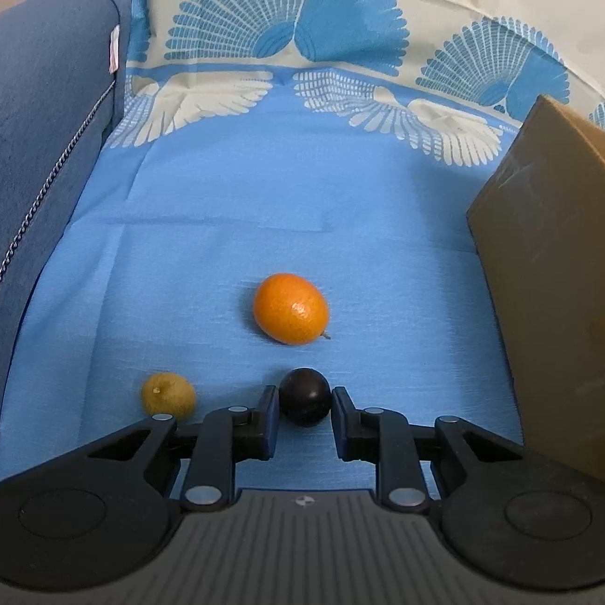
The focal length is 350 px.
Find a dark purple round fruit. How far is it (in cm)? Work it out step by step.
Location: (304, 396)
Edges: (305, 367), (305, 426)
Apparent size = 426 - 367 = 59 px
Physical size ~ 2.6 cm
Depth = focal length * physical size / apparent size = 350 * 2.6 / 59 = 15.4 cm
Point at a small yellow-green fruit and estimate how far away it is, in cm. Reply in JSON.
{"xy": [168, 394], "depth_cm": 14.6}
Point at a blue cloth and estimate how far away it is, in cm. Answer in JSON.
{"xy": [224, 261], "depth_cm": 21.1}
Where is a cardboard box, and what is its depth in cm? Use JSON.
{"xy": [596, 289], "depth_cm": 13.8}
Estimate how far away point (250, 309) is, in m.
0.198
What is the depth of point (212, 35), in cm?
27.9
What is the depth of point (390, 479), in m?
0.066
